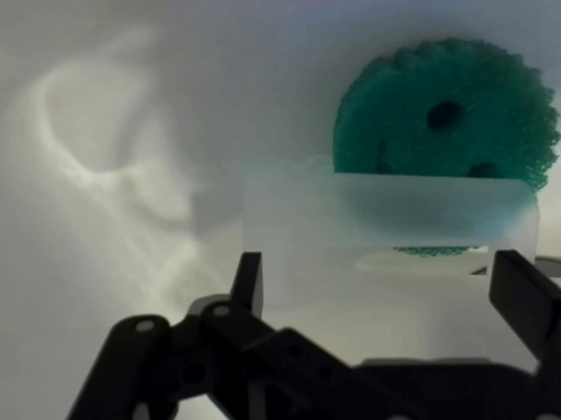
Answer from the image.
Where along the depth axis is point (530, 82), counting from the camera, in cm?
17.0cm or so.
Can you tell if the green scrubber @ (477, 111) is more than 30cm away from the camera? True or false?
False
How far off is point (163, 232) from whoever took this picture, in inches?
Depth: 9.9in.
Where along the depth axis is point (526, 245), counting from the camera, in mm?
Roughly 177mm from the viewpoint.
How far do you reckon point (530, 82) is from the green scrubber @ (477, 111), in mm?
Best guess: 23mm.
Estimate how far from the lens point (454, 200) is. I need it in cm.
Depth: 17.6cm.
